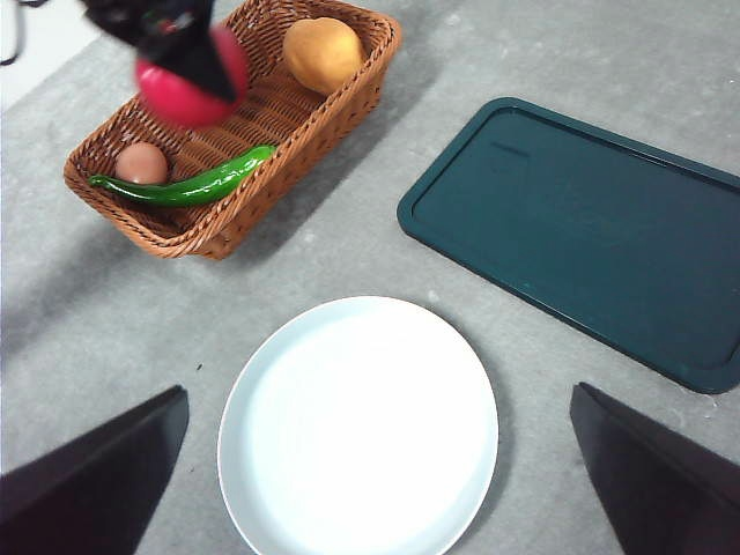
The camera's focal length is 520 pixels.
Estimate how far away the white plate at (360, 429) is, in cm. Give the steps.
Real size ~ 18.4 cm
Edge pixels: (220, 425), (497, 425)
Apparent size = 497 - 220 = 277 px
Depth = focal length * real size / apparent size = 520 * 18.4 / 277 = 34.5 cm
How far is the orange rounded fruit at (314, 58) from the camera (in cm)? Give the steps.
Real size ~ 6.6 cm
Edge pixels: (295, 78), (348, 26)
Apparent size = sqrt((348 - 295)**2 + (78 - 26)**2) = 74 px
Depth = focal length * real size / apparent size = 520 * 6.6 / 74 = 46.4 cm
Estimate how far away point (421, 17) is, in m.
0.563
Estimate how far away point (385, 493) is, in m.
0.325
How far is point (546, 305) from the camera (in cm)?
36.2
